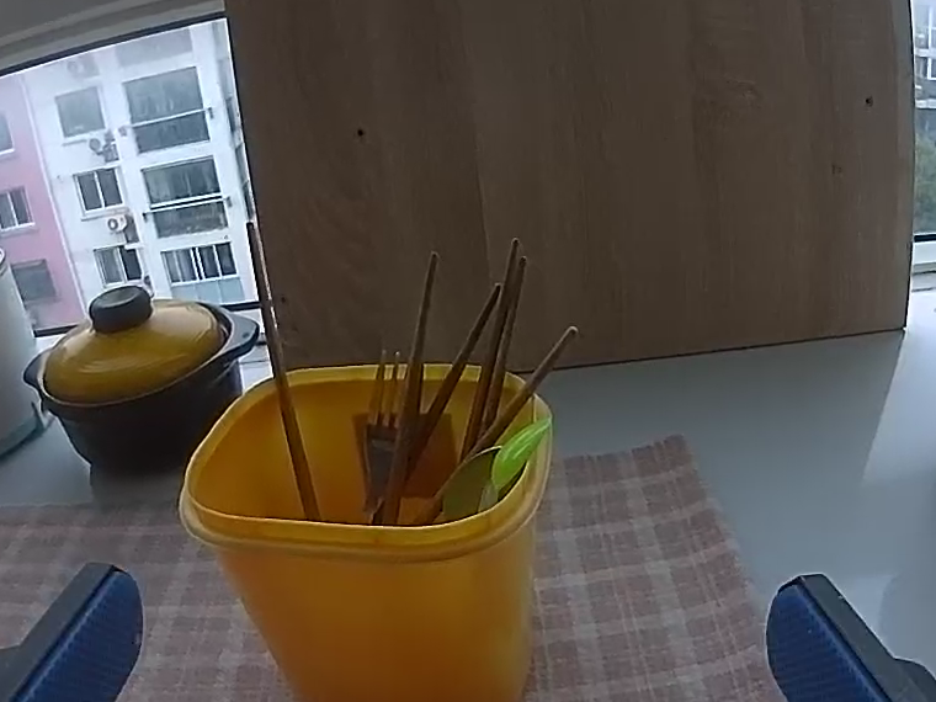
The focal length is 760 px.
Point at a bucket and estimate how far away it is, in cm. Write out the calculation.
Position in the image: (383, 623)
Edge pixels: (185, 525), (533, 561)
Size in the image = sqrt((533 - 185)**2 + (561 - 525)**2) = 350 px
Physical size ~ 13.5 cm
Distance from the camera = focal length * physical size / size in the image = 760 * 13.5 / 350 = 29.3 cm
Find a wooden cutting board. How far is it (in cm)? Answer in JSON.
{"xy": [637, 62], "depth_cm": 52.7}
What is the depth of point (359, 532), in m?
0.26
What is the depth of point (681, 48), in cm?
52.2
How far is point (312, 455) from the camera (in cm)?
36.9
